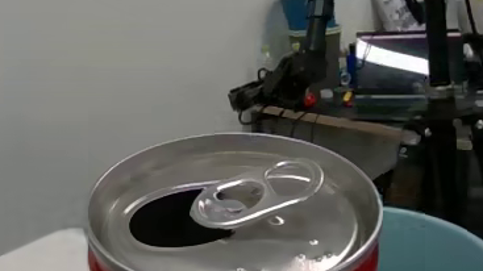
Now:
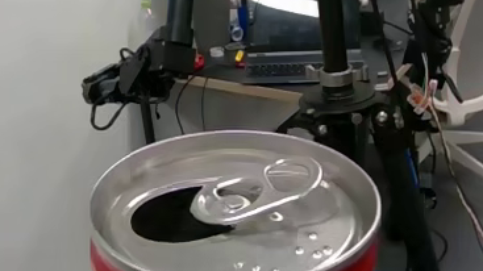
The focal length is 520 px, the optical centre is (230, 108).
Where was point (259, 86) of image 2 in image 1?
[366, 122]
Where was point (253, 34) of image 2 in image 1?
[360, 79]
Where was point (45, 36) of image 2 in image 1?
[181, 70]
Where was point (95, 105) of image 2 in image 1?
[241, 110]
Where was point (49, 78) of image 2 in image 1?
[181, 106]
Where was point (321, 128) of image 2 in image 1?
[427, 131]
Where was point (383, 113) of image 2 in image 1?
[481, 122]
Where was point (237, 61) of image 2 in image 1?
[345, 101]
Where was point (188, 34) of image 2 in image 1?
[322, 49]
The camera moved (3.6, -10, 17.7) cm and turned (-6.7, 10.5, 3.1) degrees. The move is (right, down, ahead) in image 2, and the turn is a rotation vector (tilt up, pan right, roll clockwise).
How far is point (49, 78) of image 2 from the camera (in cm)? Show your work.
Same point in image 1: (181, 106)
Lens distortion: small
With the camera's turn undone = (181, 106) rotated by (6.7, -10.5, -3.1) degrees = (80, 49)
Parallax in x = 80 - 49 = 31 px
Pixels from centre = 80 - 230 = -150 px
Depth = (focal length × move right - pixels from centre × move ahead) / parallax = (520 × 3.6 - (-150) × 17.7) / 31 = (1872 - (-2655)) / 31 = 4527 / 31 = 146.0 cm
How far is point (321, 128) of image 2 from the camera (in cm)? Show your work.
Same point in image 1: (427, 131)
Lens distortion: small
With the camera's turn undone = (427, 131) rotated by (6.7, -10.5, -3.1) degrees = (324, 63)
Parallax in y = 63 - 128 = -65 px
Pixels from centre = 63 - 108 = -45 px
Depth = (focal length × move down - pixels from centre × move ahead) / parallax = (520 × (-10) - (-45) × 17.7) / (-65) = (-5200 - (-796.5)) / (-65) = -4403.5 / (-65) = 67.7 cm
